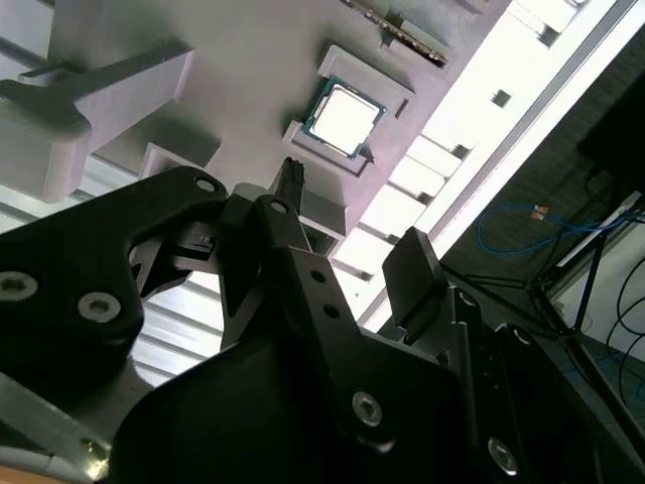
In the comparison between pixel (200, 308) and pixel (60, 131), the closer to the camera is pixel (60, 131).
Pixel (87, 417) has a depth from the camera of 6.0 cm.
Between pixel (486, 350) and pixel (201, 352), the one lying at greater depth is pixel (201, 352).
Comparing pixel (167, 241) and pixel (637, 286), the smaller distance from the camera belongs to pixel (167, 241).
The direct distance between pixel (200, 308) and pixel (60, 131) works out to 25.0 cm.
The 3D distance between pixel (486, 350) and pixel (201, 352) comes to 33.0 cm.
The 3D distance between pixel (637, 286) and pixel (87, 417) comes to 154.1 cm.
